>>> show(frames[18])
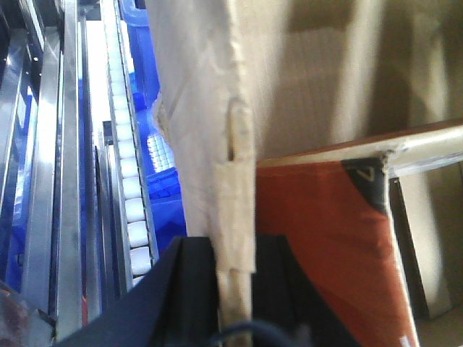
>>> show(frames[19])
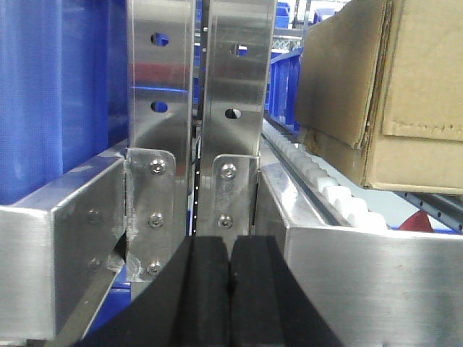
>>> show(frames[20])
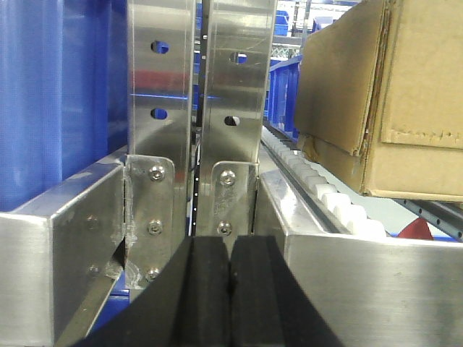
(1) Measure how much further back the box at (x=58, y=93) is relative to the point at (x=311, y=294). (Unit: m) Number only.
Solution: 0.057
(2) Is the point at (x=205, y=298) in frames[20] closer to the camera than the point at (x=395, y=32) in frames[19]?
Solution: Yes
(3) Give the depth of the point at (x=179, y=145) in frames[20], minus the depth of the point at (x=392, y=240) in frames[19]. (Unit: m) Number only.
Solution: 0.113
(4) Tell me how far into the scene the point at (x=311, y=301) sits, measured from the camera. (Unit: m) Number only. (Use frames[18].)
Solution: 0.078
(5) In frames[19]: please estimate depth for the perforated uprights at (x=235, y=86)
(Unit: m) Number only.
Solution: 0.253
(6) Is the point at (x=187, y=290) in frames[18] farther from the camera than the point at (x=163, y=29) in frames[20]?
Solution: No
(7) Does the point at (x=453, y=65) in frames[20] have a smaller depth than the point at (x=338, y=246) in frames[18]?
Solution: No
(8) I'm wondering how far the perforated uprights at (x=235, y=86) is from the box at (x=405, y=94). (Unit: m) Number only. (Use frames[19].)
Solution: 0.168
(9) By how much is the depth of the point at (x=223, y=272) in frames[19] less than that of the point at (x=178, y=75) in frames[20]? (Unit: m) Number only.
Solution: 0.175
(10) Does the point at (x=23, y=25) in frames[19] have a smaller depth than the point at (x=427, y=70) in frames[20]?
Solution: Yes
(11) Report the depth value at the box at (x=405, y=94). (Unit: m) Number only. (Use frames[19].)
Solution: 0.321
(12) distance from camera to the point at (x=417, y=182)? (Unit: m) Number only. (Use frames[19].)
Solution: 0.326
